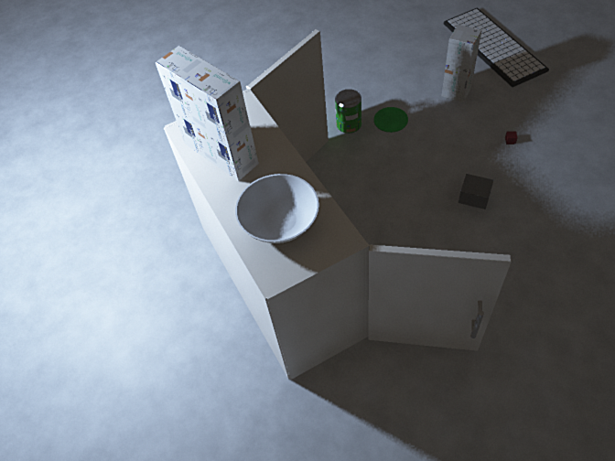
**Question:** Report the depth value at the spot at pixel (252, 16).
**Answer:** Approx. 6.9 ft

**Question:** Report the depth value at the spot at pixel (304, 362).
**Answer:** Approx. 4.3 ft

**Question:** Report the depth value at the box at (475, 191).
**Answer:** Approx. 5.1 ft

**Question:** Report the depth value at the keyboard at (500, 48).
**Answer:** Approx. 6.2 ft

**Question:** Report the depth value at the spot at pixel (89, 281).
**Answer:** Approx. 5.1 ft

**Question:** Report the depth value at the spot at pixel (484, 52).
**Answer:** Approx. 6.2 ft

